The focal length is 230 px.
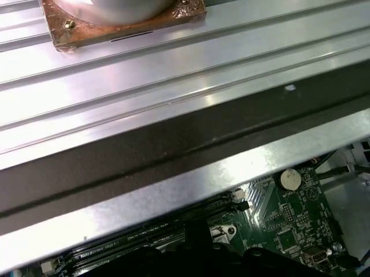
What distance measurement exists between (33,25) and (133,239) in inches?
8.75

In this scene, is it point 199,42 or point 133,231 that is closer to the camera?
point 133,231

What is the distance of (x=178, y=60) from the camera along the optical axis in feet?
0.78

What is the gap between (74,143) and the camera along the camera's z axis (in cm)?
21.0

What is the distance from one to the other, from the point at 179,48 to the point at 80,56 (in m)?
0.10

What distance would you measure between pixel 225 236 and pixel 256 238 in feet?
0.09

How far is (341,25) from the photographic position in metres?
0.27

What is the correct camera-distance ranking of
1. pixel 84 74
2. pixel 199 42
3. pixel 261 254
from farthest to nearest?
pixel 199 42, pixel 84 74, pixel 261 254

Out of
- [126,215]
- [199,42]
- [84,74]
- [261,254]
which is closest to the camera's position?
[126,215]

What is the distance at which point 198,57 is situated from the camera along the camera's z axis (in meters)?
0.24

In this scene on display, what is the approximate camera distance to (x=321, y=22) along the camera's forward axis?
0.877 feet

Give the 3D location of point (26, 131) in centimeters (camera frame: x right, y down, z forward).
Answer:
(-14.4, -0.9, 20.9)

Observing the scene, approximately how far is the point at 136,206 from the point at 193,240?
0.09m

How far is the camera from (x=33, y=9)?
0.734ft

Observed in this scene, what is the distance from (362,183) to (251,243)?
0.448 ft

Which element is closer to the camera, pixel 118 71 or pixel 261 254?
pixel 261 254

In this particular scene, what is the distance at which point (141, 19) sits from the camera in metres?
0.23

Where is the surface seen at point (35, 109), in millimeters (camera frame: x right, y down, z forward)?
(-137, -29, 211)

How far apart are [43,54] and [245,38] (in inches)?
8.17

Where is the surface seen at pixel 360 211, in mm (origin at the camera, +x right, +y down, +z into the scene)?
(177, 71, 227)

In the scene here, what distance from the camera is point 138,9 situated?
0.710ft

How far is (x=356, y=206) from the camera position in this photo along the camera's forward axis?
0.23 m

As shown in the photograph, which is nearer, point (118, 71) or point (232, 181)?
point (232, 181)
